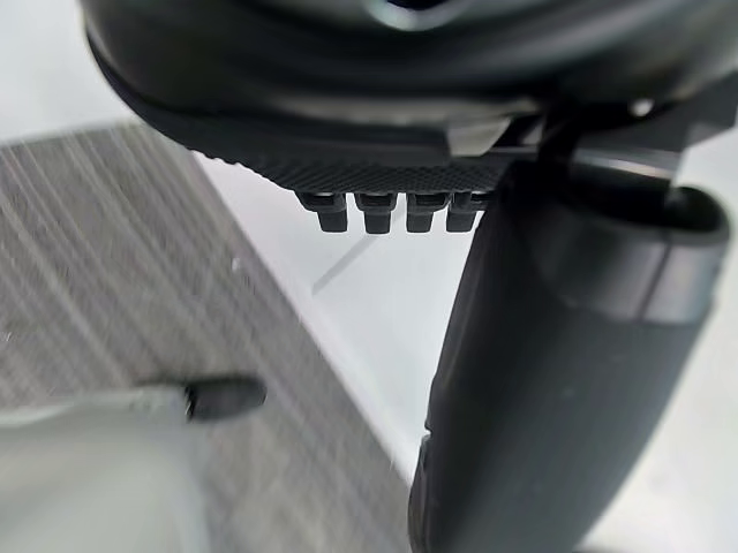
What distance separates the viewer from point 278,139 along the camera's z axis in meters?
0.054

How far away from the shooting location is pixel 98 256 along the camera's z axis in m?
0.536

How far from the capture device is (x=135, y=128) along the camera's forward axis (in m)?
0.595

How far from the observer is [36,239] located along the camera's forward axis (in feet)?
1.656

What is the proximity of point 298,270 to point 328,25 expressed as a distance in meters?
0.523

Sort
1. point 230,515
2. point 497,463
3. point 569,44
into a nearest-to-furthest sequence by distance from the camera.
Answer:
point 569,44 < point 497,463 < point 230,515

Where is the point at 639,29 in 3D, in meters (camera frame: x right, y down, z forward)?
(0.027, -0.028, 0.036)

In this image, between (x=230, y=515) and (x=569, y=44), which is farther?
(x=230, y=515)

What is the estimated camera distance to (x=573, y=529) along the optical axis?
0.219ft

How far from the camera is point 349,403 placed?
631 millimetres

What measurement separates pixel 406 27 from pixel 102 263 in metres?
0.672

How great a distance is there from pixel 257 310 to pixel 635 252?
0.618 m

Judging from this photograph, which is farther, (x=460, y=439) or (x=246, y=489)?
(x=246, y=489)

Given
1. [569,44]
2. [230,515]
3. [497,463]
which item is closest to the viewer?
[569,44]

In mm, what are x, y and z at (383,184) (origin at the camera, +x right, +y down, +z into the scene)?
(-1, -23, 73)

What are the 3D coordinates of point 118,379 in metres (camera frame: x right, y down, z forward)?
(-0.396, 0.130, 0.502)

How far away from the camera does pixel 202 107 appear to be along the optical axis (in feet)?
0.162

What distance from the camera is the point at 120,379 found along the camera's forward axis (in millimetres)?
504

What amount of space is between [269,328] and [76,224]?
1.103 ft

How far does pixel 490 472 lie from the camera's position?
0.207 ft

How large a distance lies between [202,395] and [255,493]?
0.175 metres

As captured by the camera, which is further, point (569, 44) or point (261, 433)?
point (261, 433)

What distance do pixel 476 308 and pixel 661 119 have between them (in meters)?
0.036
